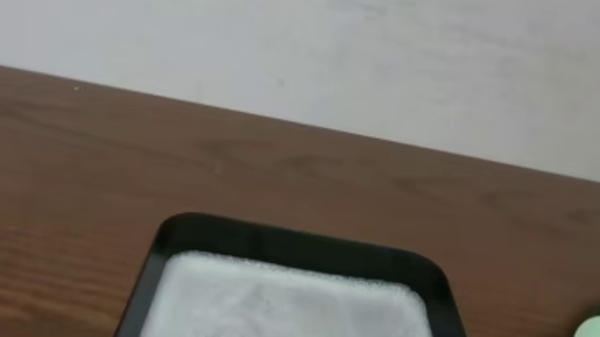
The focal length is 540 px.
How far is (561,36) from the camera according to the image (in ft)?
1.879

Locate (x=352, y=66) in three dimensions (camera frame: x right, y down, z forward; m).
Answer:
(0.056, -0.107, 0.577)

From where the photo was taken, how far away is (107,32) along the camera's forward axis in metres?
0.546

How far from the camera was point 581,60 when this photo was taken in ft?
1.923

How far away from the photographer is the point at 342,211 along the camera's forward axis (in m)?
0.465

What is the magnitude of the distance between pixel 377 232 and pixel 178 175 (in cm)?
17.5

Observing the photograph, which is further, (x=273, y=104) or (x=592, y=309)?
(x=273, y=104)

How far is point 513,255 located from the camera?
1.514 ft

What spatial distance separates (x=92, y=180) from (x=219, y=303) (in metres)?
0.172

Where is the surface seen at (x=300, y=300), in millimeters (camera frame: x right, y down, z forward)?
(0, 83, 333)

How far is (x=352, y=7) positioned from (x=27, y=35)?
0.323 m

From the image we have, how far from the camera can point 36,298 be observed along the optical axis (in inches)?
12.11

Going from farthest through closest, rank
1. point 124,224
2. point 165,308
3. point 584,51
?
1. point 584,51
2. point 124,224
3. point 165,308

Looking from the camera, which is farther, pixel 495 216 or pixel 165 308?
pixel 495 216

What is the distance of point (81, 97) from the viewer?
541 millimetres

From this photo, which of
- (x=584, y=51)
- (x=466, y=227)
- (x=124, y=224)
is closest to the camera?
(x=124, y=224)

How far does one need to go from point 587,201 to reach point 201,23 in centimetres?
47.0

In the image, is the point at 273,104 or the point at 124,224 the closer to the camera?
the point at 124,224

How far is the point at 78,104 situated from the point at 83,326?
0.946ft

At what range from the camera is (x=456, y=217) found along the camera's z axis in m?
0.498

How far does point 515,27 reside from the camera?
1.853 feet

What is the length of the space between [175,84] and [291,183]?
185 mm

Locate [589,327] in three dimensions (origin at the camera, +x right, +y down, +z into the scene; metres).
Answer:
(0.190, 0.104, 0.336)
